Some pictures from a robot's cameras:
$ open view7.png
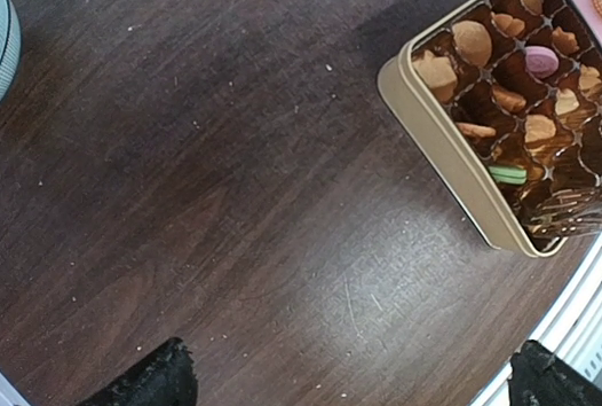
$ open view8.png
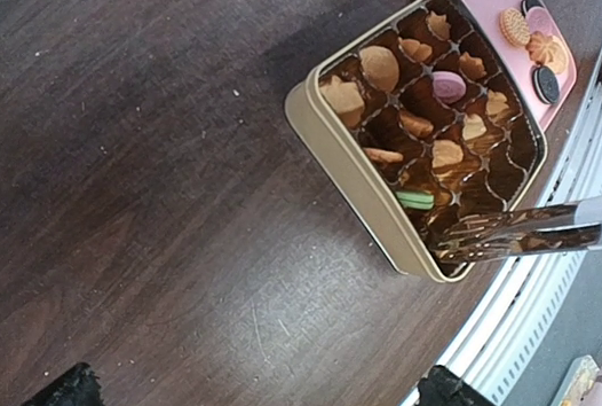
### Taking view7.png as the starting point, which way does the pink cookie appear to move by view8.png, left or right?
Left.

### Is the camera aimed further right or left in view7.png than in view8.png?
Left.

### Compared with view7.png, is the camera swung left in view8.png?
No.

